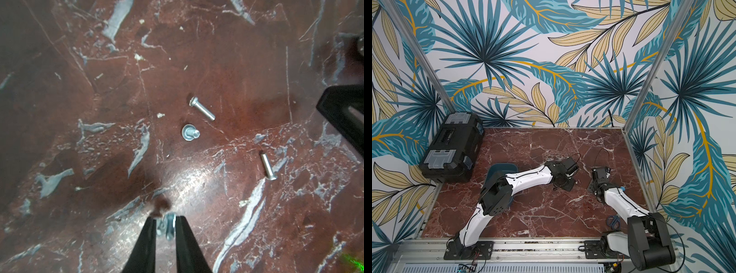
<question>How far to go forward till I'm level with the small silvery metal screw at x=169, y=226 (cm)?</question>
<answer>1.6</answer>
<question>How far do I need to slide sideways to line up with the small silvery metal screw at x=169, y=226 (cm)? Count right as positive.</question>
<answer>0.3</answer>
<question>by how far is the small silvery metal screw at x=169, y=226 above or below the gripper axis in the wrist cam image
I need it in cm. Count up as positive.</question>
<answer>-2.7</answer>
